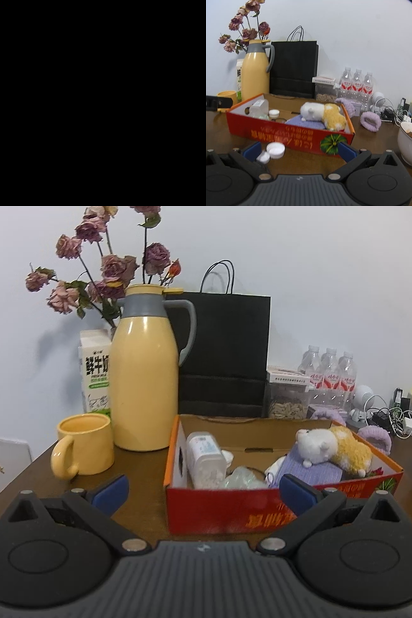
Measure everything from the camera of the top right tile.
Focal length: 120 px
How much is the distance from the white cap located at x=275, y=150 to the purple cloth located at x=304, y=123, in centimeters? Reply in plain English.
Measured in 3D, the distance from the white cap located at x=275, y=150 to the purple cloth located at x=304, y=123 is 12.2 centimeters.

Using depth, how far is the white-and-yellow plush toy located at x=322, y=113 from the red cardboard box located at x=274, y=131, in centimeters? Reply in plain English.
The distance from the white-and-yellow plush toy located at x=322, y=113 to the red cardboard box located at x=274, y=131 is 14.5 centimeters.

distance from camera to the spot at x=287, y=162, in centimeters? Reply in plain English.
In this image, the depth of the spot at x=287, y=162 is roughly 22.2 centimeters.

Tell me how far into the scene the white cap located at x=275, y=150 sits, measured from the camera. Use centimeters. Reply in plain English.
The distance from the camera to the white cap located at x=275, y=150 is 23.4 centimeters.

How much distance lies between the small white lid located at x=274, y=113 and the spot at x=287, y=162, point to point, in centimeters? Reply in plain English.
Measured in 3D, the distance from the small white lid located at x=274, y=113 to the spot at x=287, y=162 is 23.5 centimeters.

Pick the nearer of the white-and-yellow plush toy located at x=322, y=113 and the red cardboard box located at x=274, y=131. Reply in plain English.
Weighing the white-and-yellow plush toy located at x=322, y=113 against the red cardboard box located at x=274, y=131 for camera distance, the nearer is the red cardboard box.

